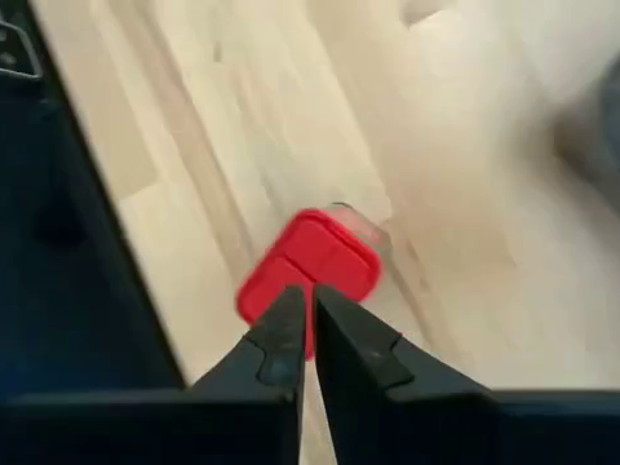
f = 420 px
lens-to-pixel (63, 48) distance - 0.302 m.
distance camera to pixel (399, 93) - 0.248 m.
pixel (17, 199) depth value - 0.323 m.
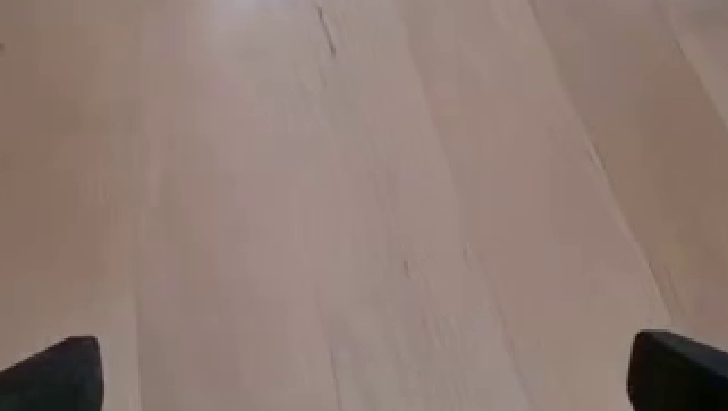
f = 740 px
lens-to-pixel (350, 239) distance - 0.202 m.
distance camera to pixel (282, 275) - 0.192 m.
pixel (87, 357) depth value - 0.098 m.
